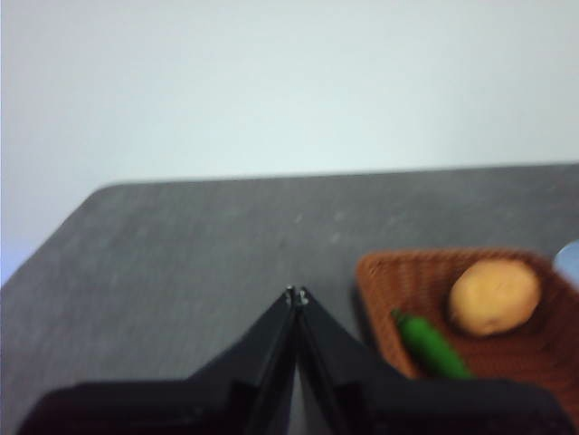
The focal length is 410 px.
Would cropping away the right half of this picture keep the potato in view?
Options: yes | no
no
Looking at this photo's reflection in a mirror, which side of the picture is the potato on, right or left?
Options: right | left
left
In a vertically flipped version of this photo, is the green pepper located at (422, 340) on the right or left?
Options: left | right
right
